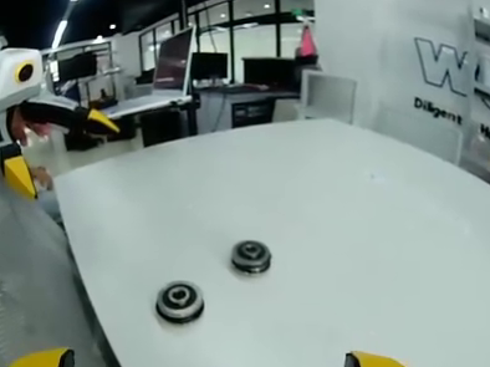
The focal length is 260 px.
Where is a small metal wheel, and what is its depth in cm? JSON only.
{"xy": [179, 300], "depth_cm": 22.5}
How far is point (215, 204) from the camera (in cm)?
40.1
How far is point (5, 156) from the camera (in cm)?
20.5
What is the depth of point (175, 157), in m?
0.58
